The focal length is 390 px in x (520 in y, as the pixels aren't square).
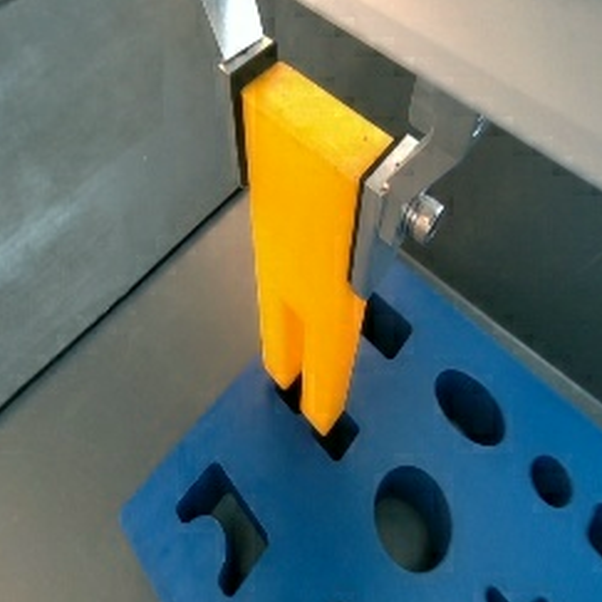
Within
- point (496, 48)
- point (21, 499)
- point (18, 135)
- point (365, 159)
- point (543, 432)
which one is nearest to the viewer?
point (496, 48)

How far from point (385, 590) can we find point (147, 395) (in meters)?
0.203

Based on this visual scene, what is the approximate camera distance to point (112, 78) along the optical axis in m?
0.354

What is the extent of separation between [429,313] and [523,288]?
90mm

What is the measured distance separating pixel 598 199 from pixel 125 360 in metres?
0.358

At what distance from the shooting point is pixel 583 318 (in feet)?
0.931

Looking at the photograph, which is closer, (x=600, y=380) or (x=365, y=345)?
(x=365, y=345)

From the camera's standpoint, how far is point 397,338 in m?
0.291

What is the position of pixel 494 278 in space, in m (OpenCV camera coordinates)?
(0.157, -0.014, 0.318)

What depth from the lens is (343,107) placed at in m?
0.121

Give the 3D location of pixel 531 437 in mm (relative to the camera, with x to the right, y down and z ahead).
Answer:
(137, 61, 233)

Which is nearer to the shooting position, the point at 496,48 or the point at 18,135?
the point at 496,48

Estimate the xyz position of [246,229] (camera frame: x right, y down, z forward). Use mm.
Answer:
(-54, -54, 383)

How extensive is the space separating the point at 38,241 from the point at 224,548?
251 mm

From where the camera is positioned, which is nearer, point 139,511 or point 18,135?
point 139,511

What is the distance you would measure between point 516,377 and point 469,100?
0.217 meters

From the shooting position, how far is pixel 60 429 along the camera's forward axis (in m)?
0.292

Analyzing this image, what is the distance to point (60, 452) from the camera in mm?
284

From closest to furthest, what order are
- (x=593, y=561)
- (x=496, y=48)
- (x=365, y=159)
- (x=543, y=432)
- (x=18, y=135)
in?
(x=496, y=48) → (x=365, y=159) → (x=593, y=561) → (x=543, y=432) → (x=18, y=135)

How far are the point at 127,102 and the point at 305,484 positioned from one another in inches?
12.18

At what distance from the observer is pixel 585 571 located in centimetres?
20.2

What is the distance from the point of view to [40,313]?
31.2 cm

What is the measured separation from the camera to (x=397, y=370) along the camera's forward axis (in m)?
0.255
